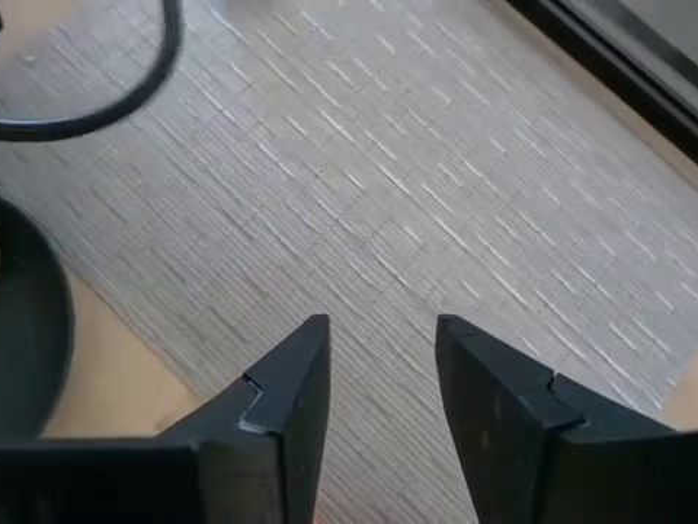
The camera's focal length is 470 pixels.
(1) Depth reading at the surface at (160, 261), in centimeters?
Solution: 30.0 cm from the camera.
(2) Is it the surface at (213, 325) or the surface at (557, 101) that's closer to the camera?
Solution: The surface at (213, 325) is closer to the camera.
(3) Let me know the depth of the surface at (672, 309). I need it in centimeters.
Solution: About 34.6 cm from the camera.
